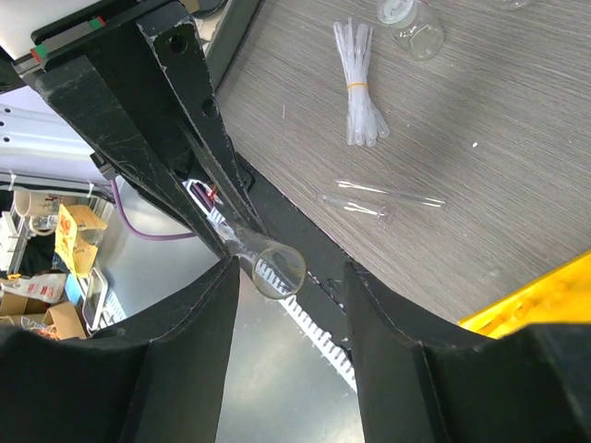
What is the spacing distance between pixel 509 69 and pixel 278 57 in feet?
1.079

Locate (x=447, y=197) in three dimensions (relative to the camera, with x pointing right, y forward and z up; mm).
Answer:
(166, 397, 26)

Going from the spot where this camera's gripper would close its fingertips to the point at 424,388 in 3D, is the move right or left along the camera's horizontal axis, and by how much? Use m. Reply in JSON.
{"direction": "right", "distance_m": 0.023}

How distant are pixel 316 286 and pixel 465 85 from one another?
0.303 m

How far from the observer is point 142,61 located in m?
0.159

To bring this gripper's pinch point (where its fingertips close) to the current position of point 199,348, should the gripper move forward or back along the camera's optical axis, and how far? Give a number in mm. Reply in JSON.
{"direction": "back", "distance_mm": 59}

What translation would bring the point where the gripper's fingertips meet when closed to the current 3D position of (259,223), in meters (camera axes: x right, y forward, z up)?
(-0.018, 0.052, 0.017)

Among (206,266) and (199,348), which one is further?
(206,266)

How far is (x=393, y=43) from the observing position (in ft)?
1.456

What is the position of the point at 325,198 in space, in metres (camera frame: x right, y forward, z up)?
(0.039, 0.495, 0.031)

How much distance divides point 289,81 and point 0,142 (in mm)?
373

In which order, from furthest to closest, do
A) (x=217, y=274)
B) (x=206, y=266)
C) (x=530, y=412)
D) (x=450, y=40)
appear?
1. (x=206, y=266)
2. (x=450, y=40)
3. (x=217, y=274)
4. (x=530, y=412)

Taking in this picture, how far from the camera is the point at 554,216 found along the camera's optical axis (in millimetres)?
337

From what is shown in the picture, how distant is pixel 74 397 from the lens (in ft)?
0.151

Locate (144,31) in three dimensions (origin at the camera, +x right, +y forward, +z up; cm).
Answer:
(-6.1, 14.2, 7.5)

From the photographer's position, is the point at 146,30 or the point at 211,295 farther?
the point at 146,30

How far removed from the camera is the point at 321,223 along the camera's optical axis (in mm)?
497

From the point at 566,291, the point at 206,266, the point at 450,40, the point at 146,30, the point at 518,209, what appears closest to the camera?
the point at 146,30

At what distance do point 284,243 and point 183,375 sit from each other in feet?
1.499

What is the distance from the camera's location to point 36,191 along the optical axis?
751mm

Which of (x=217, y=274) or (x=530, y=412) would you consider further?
(x=217, y=274)

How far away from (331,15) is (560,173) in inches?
14.02

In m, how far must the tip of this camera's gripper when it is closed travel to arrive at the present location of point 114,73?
0.112

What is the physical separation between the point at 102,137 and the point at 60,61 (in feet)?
0.101

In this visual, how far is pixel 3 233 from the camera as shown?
1.244 m

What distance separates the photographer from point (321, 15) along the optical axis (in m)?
0.513

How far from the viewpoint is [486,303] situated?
36.9 centimetres
